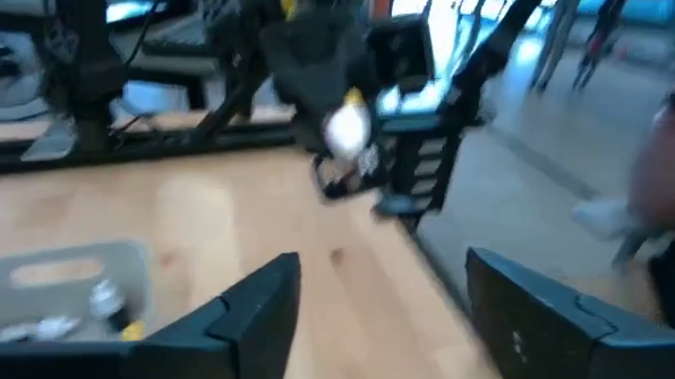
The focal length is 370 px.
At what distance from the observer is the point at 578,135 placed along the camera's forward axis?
2798 mm

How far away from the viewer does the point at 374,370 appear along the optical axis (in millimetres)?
281

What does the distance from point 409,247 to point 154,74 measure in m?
0.66

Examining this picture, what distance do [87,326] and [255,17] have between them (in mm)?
284

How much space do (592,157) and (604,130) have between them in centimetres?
60.5

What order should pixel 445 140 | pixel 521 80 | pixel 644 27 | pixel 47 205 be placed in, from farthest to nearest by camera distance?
1. pixel 521 80
2. pixel 644 27
3. pixel 445 140
4. pixel 47 205

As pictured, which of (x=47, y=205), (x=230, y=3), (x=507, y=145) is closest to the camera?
(x=230, y=3)

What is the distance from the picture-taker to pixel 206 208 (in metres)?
0.45

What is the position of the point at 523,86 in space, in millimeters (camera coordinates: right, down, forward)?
(1930, -1065, 3739)

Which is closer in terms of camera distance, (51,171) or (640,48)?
(51,171)

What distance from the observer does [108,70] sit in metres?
0.48

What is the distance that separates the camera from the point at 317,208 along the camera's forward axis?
45.6 centimetres

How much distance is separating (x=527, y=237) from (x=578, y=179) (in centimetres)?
81.4

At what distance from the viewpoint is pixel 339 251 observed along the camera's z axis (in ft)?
1.29

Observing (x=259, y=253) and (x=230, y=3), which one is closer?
(x=230, y=3)

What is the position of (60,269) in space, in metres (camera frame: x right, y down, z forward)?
(-0.238, 0.069, 0.318)

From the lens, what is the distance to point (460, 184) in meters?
2.12

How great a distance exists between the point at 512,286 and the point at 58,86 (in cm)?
57.2

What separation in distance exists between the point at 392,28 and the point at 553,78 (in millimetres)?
4243

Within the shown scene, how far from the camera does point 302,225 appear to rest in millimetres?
429

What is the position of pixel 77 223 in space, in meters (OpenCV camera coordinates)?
(-0.292, 0.038, 0.416)

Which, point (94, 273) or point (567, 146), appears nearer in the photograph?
point (94, 273)

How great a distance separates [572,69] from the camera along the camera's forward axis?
11.792ft
